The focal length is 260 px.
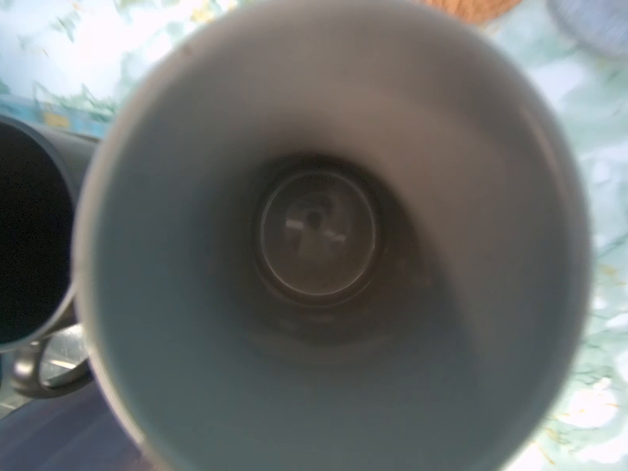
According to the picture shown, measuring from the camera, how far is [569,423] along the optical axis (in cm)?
18.0

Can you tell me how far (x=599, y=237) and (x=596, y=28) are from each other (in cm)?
12.3

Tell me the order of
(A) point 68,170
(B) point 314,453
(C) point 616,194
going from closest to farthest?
1. (B) point 314,453
2. (A) point 68,170
3. (C) point 616,194

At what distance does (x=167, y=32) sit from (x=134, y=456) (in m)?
0.261

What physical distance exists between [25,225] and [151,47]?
136mm

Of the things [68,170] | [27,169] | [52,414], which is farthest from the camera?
[52,414]

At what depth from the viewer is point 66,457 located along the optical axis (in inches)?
5.16

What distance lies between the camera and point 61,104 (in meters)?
0.192

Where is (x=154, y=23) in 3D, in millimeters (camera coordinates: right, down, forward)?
(-114, -142, 184)

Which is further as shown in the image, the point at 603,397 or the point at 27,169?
the point at 603,397

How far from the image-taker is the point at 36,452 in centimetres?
12.5

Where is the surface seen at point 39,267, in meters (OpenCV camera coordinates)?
(-0.138, 0.015, 0.132)

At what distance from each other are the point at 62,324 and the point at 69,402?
8.9cm

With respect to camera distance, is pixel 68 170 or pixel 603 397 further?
pixel 603 397

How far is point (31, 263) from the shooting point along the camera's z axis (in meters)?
0.130

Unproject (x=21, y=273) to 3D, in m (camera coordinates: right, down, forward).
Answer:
(-0.140, 0.017, 0.126)

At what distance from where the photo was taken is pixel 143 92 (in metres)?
0.047

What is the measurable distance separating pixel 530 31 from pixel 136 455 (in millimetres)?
352

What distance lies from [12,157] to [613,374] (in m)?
0.353

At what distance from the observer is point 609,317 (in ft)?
0.570

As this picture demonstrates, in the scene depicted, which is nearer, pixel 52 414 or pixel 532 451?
pixel 52 414

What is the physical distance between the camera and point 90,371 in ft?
0.501

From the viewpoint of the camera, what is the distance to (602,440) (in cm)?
17.9
